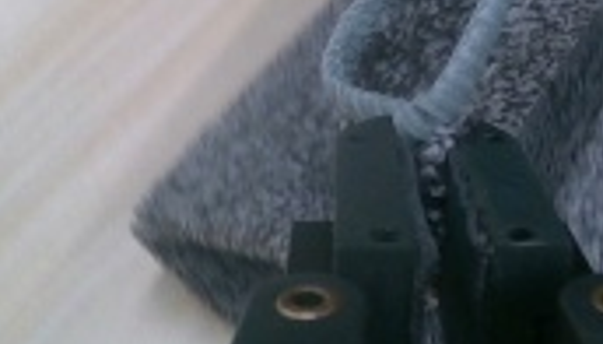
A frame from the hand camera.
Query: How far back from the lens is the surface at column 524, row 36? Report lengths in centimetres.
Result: Maybe 12.2 cm.
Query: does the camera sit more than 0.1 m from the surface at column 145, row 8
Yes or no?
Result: yes
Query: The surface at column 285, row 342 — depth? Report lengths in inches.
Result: About 2.5 in.
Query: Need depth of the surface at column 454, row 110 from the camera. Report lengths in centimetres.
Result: Maybe 10.6 cm.
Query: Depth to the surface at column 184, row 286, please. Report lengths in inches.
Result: It's roughly 7.1 in from the lens.
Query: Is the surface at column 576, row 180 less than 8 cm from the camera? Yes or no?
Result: no
